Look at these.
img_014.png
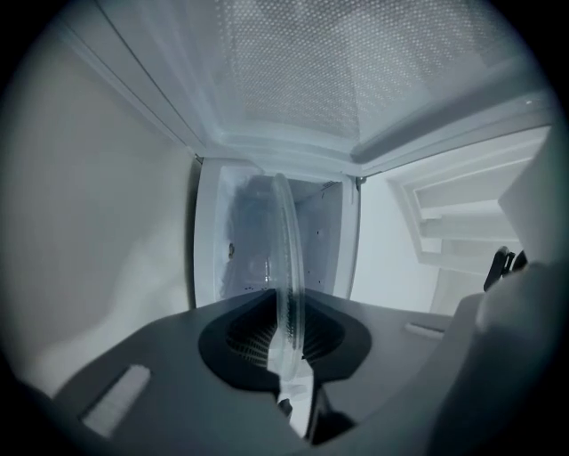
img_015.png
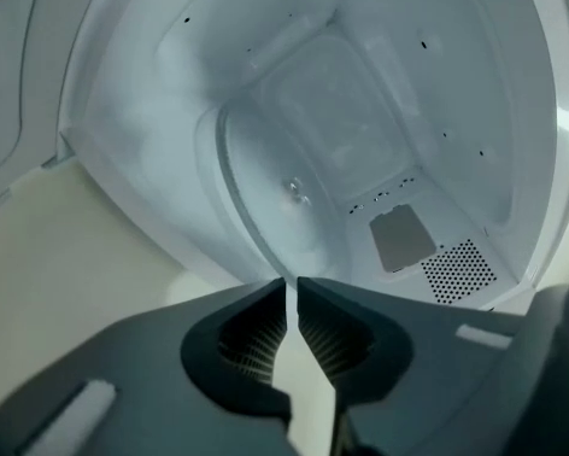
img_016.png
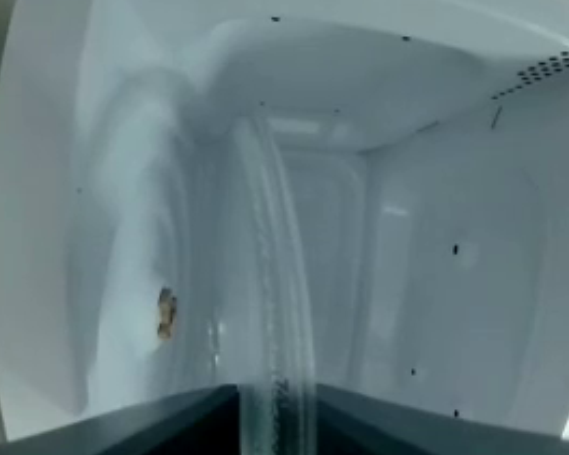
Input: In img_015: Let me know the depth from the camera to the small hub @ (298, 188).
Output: It's roughly 23 centimeters from the lens.
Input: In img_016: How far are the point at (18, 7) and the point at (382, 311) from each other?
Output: Estimated: 33 centimeters.
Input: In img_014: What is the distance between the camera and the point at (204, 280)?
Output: It's about 16 centimeters away.
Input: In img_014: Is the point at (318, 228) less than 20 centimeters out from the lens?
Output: nope
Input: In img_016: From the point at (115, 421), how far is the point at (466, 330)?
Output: 20 centimeters
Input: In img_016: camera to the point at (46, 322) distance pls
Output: Around 7 centimeters.
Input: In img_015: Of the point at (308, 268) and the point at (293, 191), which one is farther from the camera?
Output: The point at (293, 191) is farther.
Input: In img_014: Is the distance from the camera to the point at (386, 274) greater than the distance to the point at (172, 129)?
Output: yep
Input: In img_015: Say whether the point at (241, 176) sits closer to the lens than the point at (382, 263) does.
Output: yep
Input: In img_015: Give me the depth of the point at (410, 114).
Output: The depth is 19 centimeters.
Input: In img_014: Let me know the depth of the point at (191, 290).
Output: I'd estimate 17 centimeters.
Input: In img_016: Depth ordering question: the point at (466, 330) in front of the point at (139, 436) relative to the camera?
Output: nope
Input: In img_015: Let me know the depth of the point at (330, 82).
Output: I'd estimate 21 centimeters.
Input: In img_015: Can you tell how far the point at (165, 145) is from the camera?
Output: Depth: 9 centimeters.
